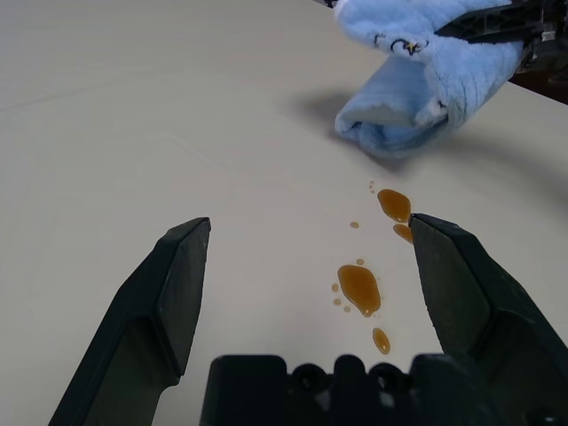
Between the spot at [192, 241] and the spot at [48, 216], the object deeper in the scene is the spot at [48, 216].
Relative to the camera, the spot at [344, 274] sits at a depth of 26.0 cm.
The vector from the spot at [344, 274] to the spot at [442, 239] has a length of 16.3 cm.
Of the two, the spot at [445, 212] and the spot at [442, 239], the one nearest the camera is the spot at [442, 239].
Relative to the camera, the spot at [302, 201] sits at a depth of 30.9 cm.
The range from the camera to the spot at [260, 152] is 34.6 cm.
